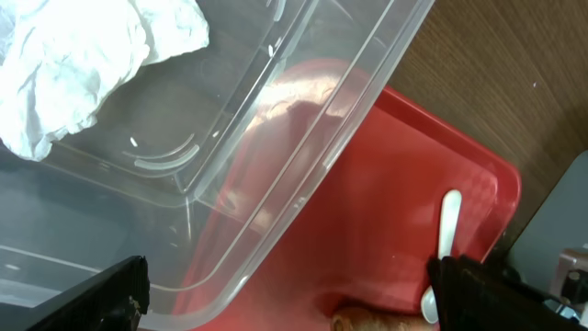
<question>Please report the distance between the lens and the white napkin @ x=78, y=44. Roughly is fine.</question>
<answer>Roughly 5in</answer>
<question>In which lateral direction, left or right, does the white napkin sit relative to the gripper?</question>
<answer>Left</answer>
